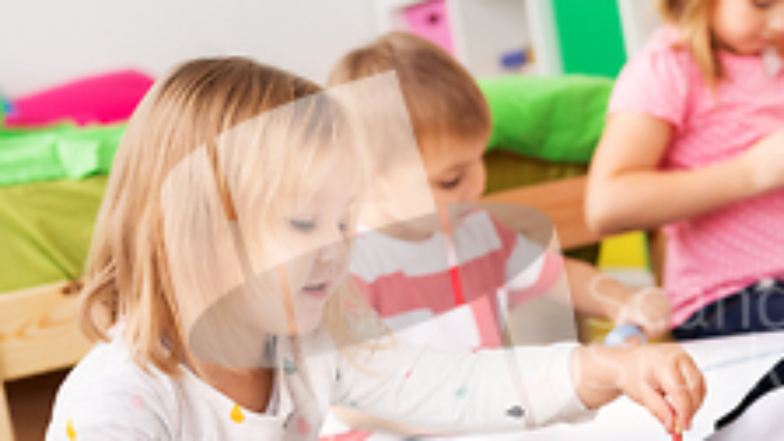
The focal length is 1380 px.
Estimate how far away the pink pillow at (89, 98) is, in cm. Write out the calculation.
Opposite edges: (6, 117), (152, 85)
Actual size ≈ 26.8 cm
Size in pixels = √((152 − 6)² + (117 − 85)²) = 149 px
Depth = focal length × actual size ÷ size in pixels = 1380 × 26.8 ÷ 149 = 248.2 cm
